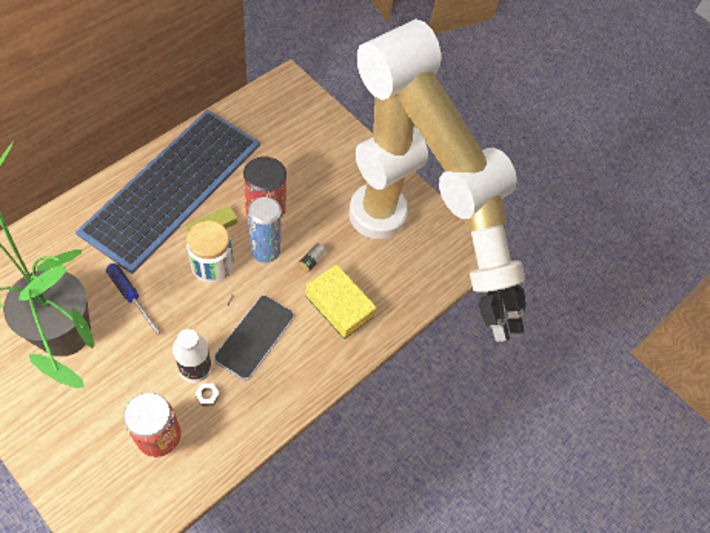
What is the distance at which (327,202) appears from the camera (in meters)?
1.316

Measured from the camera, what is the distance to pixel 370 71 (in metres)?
1.004

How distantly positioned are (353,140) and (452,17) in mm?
1305

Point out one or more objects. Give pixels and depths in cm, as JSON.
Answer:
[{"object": "sponge", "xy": [341, 301], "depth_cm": 117.3}, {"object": "jar", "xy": [151, 424], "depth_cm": 96.3}, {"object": "keyboard", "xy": [167, 191], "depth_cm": 127.5}]

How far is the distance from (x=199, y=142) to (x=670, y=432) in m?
1.439

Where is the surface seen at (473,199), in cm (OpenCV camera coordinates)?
(17.7, -10.0, 106.2)

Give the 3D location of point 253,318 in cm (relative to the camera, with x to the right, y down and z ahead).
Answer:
(-17.2, 8.7, 117.5)

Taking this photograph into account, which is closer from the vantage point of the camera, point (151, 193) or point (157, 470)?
point (157, 470)

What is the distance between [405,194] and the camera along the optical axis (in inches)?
52.90

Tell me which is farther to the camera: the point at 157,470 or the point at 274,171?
the point at 274,171

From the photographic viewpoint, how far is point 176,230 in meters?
1.251

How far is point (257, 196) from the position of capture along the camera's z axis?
1199 mm

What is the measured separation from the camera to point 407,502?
1719 mm

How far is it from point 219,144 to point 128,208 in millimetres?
215

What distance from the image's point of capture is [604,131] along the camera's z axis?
2.391 meters

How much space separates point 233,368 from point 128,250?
0.287m

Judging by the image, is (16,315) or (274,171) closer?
(16,315)

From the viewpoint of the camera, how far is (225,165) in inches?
51.69
